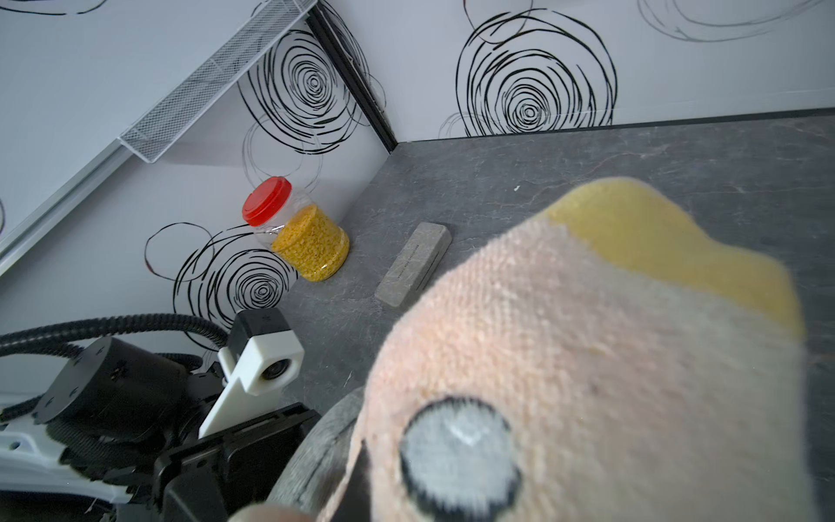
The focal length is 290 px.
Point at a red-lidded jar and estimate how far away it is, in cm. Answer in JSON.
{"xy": [297, 231], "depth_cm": 58.4}
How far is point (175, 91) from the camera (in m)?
0.525
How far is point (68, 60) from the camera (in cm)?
46.2
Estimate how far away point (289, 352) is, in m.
0.191
